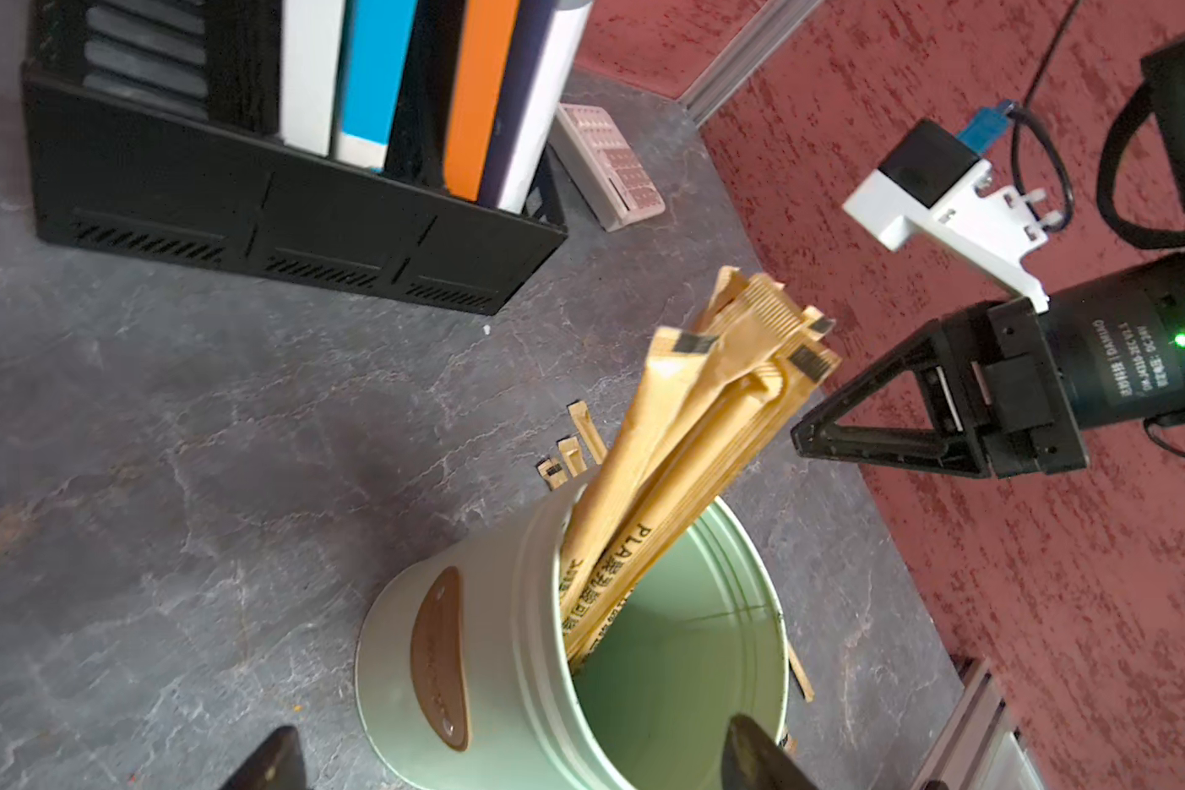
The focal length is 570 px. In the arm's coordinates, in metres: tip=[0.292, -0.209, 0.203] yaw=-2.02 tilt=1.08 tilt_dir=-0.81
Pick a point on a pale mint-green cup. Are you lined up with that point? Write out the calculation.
Pale mint-green cup: pixel (498, 713)
Where the gripper would land if it went straight down: (257, 757)
Offset right in the image: about 0.042 m
Offset up in the image: about 0.009 m
Image right, in the arm's axes = (cos(yaw), sin(yaw)) = (cos(-2.02), sin(-2.02)) = (-0.434, -0.901)
Image up, in the arm's axes = (-sin(yaw), cos(yaw)) = (0.901, -0.434)
Move = offset right * image right + offset up * image up = 0.042 * (-0.434, -0.901) + 0.009 * (0.901, -0.434) = (-0.010, -0.042) m
New position = tip + move = (0.292, -0.209) + (-0.010, -0.042) = (0.282, -0.251) m
Length of the move = sqrt((-0.010)^2 + (-0.042)^2) = 0.043 m
Lined up (within 0.02 m)? 0.043 >= 0.02, so no
